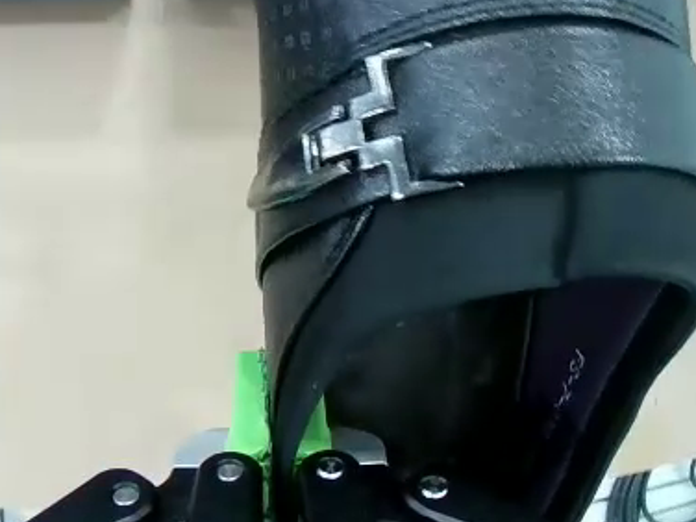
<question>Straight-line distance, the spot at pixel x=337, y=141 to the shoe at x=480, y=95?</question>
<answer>Around 2.1 centimetres, point to point.</answer>
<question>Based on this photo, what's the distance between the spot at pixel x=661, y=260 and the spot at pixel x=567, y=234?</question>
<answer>1.8 centimetres</answer>
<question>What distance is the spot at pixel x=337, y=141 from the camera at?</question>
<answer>That's 9.4 centimetres.</answer>
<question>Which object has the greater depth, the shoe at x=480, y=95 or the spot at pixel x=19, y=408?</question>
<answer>The more distant is the spot at pixel x=19, y=408.</answer>
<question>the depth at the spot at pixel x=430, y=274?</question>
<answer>Estimated at 9.4 centimetres.</answer>
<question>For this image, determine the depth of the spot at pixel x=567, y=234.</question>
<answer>Depth: 9.0 centimetres.</answer>
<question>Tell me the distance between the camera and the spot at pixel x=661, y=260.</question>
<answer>9.4 centimetres or so.</answer>
